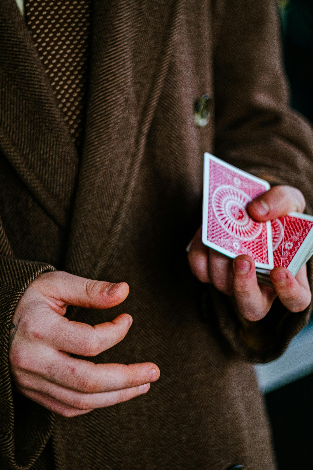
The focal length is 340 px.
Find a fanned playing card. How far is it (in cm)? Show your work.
Position in the image: (234, 213)
Opposite edges: (209, 153), (256, 266)
Apparent size = sqrt((256 - 209)^2 + (266 - 153)^2) = 122 px
Actual size ≈ 9.5 cm
Distance = focal length * actual size / apparent size = 340 * 9.5 / 122 = 26.5 cm
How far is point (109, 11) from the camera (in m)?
0.243
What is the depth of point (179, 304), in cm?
28.7
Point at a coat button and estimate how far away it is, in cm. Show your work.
Position in the image: (202, 110)
Opposite edges: (199, 127), (207, 94)
Apparent size = sqrt((207 - 199)^2 + (127 - 94)^2) = 34 px
Actual size ≈ 3.0 cm
Distance = focal length * actual size / apparent size = 340 * 3.0 / 34 = 30.0 cm
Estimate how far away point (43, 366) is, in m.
0.187
